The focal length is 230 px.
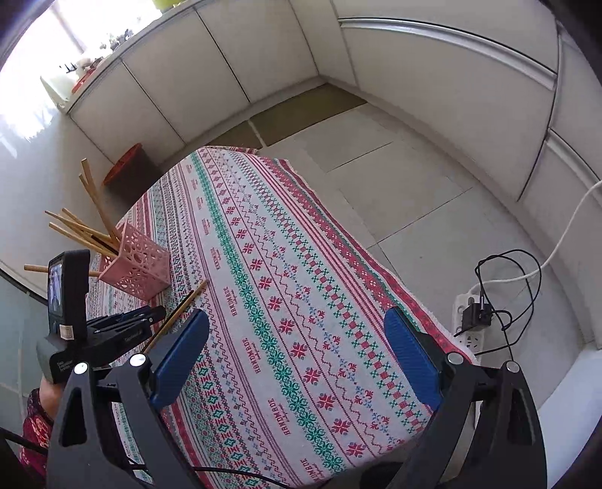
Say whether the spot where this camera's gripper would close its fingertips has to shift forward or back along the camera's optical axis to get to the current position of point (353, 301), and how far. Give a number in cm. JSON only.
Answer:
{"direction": "forward", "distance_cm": 8.0}

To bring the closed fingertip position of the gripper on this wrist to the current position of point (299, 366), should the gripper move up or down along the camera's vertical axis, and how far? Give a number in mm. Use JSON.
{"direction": "down", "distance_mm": 73}

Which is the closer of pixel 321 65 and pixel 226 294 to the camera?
pixel 226 294

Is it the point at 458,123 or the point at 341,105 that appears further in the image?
the point at 341,105

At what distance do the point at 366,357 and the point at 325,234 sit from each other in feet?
0.461

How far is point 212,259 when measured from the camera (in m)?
0.302

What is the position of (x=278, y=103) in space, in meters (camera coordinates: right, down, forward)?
(-0.099, -0.771, 1.059)

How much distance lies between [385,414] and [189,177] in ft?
1.681

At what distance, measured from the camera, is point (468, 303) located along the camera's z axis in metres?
0.346

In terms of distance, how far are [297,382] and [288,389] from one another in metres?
0.011

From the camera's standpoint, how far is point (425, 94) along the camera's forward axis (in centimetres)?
44.8

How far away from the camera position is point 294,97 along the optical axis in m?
1.057

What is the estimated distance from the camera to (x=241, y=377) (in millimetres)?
209

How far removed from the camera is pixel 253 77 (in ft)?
2.915

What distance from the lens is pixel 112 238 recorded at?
0.778 ft

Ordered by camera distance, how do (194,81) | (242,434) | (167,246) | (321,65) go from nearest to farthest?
(242,434), (167,246), (194,81), (321,65)

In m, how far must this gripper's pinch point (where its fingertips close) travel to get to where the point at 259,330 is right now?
0.118

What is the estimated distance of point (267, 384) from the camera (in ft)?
0.645

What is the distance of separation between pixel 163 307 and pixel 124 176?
33.19 inches

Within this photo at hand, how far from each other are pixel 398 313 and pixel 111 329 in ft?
0.799

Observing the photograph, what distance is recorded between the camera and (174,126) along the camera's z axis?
0.931 meters

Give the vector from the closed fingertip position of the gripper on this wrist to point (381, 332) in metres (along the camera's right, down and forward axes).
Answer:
(0.073, 0.038, 0.057)

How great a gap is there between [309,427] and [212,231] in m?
0.284

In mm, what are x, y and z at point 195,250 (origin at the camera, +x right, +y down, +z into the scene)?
(-152, 3, 324)

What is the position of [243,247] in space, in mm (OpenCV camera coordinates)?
(-68, -2, 292)

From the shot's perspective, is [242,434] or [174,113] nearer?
[242,434]

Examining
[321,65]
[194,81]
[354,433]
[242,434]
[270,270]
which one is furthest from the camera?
[321,65]
